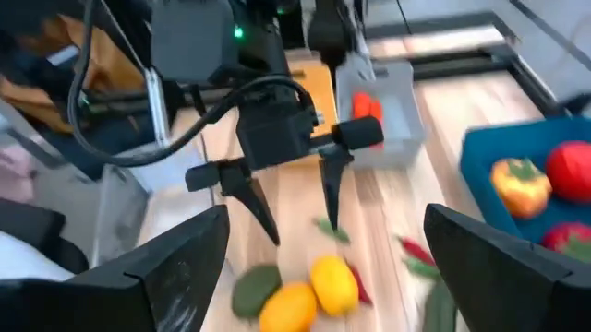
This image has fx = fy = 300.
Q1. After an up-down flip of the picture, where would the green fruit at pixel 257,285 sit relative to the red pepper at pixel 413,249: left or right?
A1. Left.

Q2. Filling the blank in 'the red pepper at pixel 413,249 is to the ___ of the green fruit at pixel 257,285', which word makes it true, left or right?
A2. Right.

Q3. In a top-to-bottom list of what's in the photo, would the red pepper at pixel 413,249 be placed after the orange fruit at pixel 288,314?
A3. No.

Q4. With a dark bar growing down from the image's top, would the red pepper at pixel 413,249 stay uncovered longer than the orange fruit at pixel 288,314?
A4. No.

